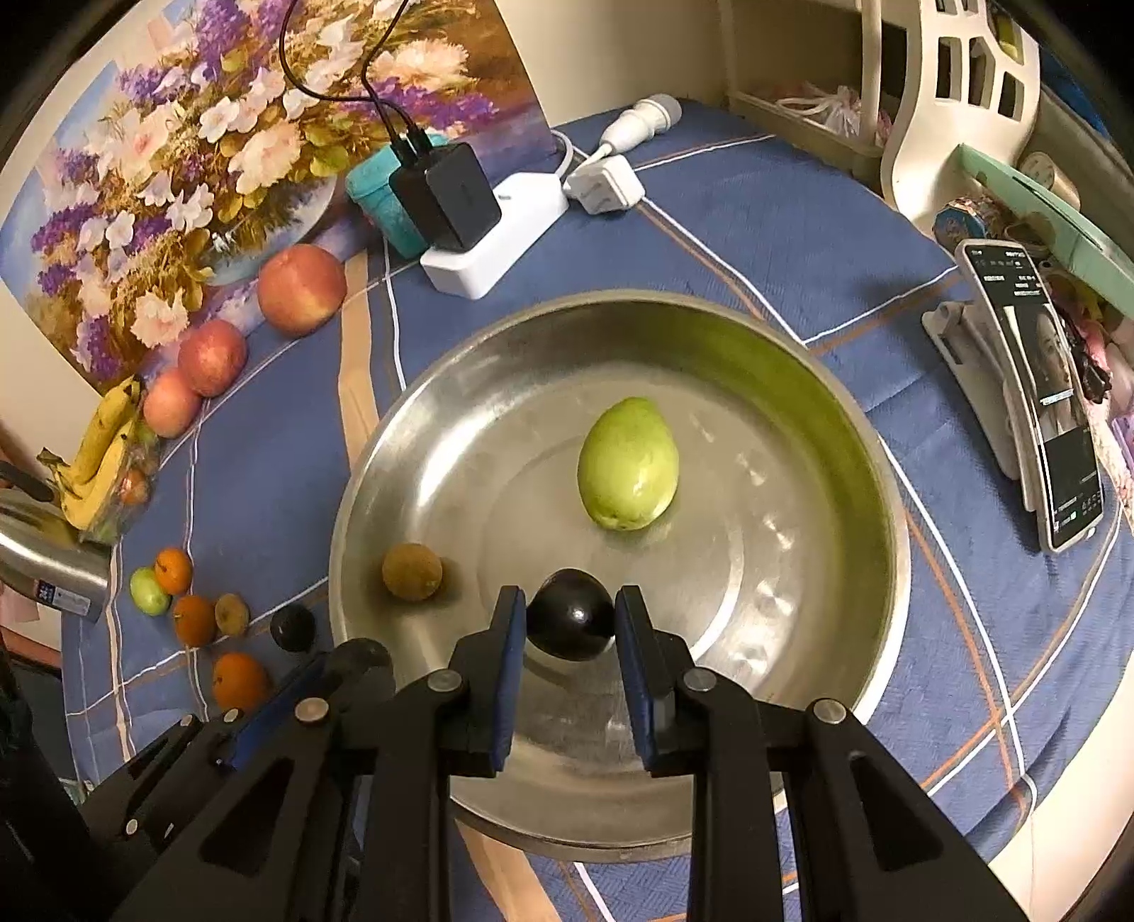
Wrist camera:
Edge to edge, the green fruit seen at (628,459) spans 0.04 m.
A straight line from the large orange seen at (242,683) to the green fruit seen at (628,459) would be 0.23 m long.
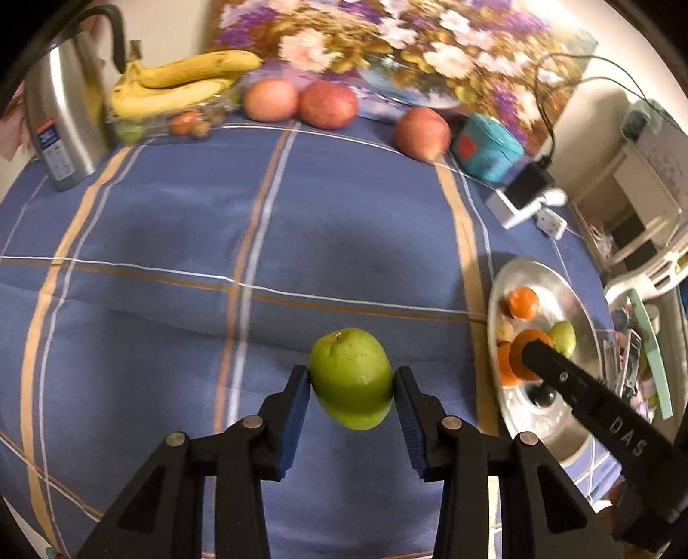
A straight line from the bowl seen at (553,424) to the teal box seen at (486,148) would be 0.37 m long.
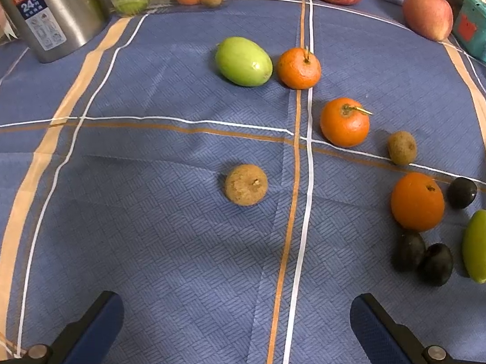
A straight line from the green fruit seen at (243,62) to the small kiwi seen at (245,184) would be 0.10 m long.
